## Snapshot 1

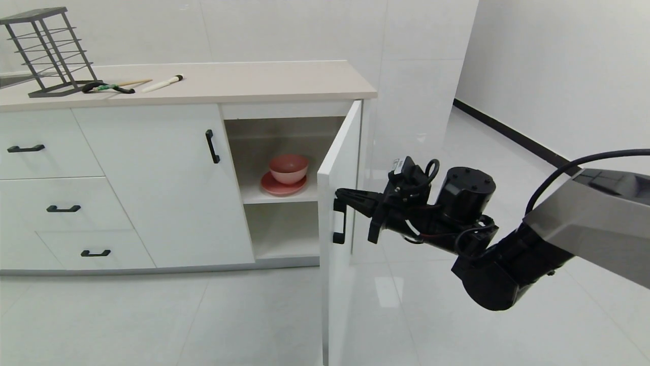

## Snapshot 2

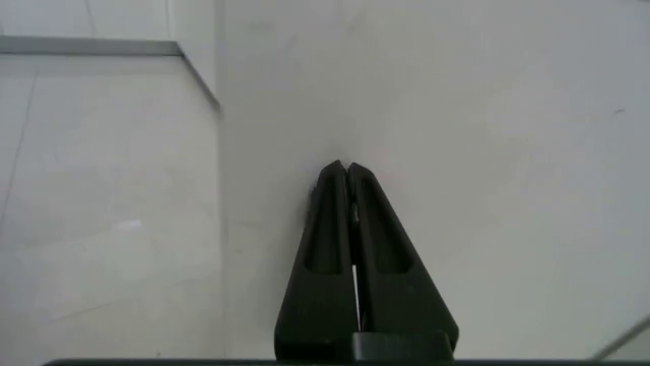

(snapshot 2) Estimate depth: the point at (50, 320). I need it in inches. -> Looks like 25.2 inches.
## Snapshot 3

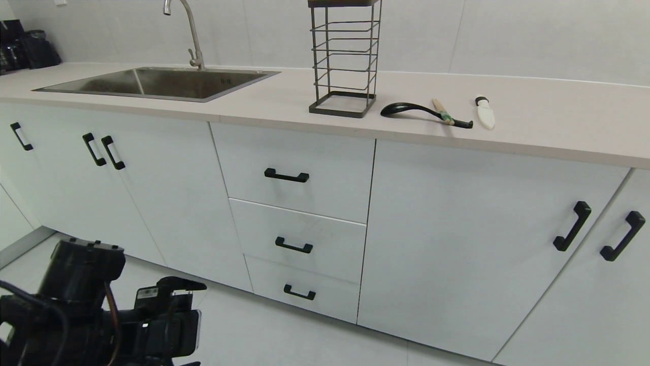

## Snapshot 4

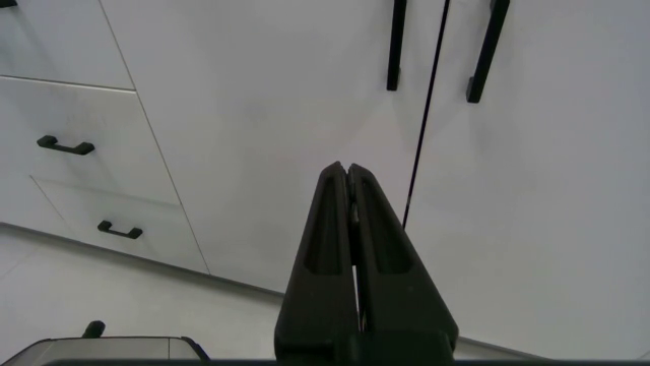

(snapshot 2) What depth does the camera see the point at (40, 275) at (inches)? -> Depth: 27.1 inches.
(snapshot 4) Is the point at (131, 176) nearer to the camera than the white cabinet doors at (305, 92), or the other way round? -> The white cabinet doors at (305, 92) is closest.
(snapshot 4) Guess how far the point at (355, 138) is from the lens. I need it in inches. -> Roughly 15.4 inches.
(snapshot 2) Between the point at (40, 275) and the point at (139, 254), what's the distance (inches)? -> 7.4 inches or so.
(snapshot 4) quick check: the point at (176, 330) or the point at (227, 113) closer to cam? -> The point at (227, 113) sits closer.
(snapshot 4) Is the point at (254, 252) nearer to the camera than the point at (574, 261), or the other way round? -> The point at (574, 261) sits closer.
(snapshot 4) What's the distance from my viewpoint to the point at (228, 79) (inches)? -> The camera is 15.1 inches from the point at (228, 79).
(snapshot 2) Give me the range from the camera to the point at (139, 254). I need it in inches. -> Looks like 31.6 inches.
